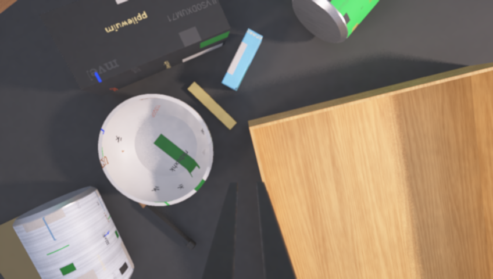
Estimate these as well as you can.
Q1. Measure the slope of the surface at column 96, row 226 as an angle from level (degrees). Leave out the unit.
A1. 73

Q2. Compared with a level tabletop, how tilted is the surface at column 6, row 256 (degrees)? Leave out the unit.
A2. 0

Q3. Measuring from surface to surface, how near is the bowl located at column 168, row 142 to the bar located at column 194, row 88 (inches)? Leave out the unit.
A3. 0.7

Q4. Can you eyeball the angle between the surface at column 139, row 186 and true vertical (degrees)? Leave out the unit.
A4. 28

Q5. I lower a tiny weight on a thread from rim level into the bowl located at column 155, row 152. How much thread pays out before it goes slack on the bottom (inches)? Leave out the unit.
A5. 1.3

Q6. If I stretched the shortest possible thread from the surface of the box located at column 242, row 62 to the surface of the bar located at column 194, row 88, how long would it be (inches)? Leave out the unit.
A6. 0.8

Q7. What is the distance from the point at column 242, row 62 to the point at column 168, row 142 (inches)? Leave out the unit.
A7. 4.8

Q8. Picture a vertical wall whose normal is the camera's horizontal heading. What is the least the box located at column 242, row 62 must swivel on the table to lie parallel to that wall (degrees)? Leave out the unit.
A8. 62

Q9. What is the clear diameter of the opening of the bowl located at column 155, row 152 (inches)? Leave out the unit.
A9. 4.3

